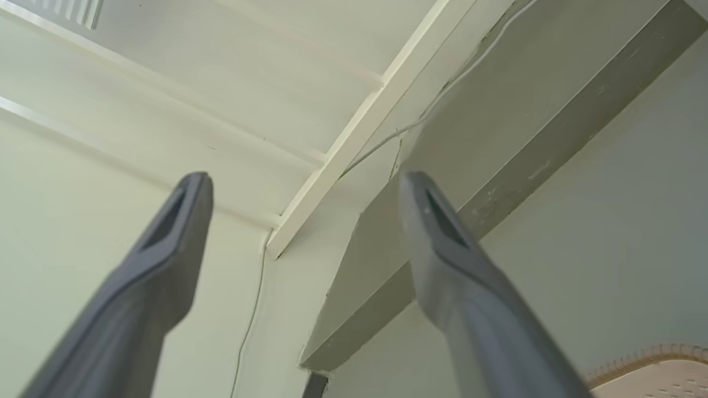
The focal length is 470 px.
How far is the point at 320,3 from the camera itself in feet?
3.059

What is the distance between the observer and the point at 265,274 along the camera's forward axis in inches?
40.98

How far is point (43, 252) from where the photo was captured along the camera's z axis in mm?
850

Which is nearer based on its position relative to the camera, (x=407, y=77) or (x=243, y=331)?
(x=407, y=77)

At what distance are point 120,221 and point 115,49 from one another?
0.382 m

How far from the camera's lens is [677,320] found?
0.532 metres

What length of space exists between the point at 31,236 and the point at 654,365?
0.965 meters

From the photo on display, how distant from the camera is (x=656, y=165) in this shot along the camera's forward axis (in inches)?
24.30

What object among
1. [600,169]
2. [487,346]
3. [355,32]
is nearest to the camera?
[487,346]

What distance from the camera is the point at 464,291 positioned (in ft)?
0.252

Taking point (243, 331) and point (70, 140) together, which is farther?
point (243, 331)

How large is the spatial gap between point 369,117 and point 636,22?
0.398 meters

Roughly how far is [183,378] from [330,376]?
1.074 ft

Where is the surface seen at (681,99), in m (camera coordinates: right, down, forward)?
(0.404, -0.124, 0.616)

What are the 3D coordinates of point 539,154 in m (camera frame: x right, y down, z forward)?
(0.270, -0.067, 0.726)

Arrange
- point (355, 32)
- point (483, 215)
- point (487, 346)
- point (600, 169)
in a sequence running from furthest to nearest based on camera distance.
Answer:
point (355, 32) → point (483, 215) → point (600, 169) → point (487, 346)

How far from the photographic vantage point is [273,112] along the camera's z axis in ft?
3.539

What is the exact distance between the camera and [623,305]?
59.1 cm

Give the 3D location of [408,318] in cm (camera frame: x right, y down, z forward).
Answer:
(9.9, 22.5, 93.8)

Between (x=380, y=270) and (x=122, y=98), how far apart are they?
0.635 metres

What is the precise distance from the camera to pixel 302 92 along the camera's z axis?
105.4cm

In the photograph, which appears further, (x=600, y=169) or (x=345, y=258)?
(x=345, y=258)

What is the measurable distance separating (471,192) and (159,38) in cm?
70.9
